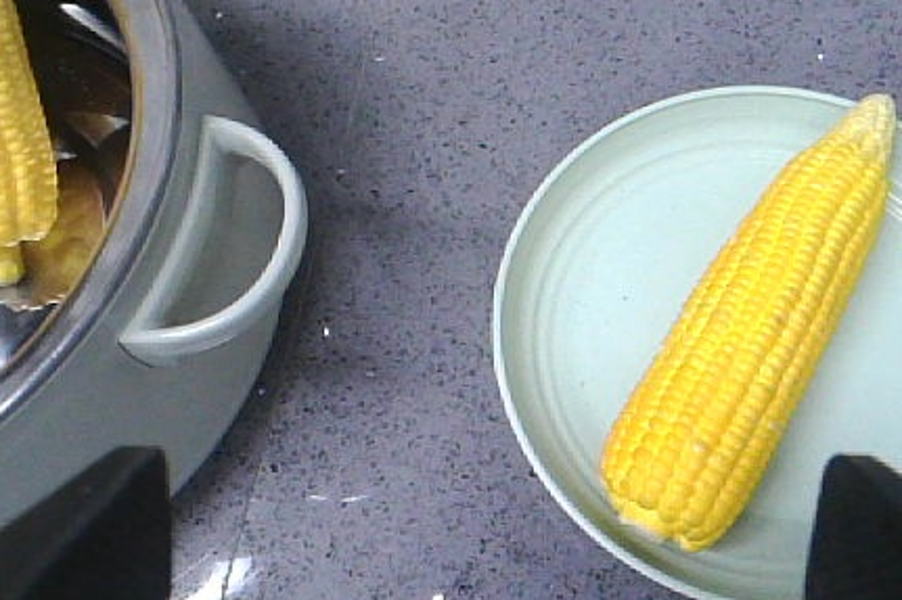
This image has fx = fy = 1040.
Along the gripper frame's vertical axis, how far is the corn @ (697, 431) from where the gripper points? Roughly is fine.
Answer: Down: 10 cm.
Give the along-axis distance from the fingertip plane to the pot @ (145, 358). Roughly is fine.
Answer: 16 cm.
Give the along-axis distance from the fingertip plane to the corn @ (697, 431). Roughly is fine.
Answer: 19 cm.
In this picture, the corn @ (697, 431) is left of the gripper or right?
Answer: Right.
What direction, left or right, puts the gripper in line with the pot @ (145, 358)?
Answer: Left.
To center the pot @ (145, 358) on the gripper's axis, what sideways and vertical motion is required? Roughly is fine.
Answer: Left: 10 cm / down: 6 cm.
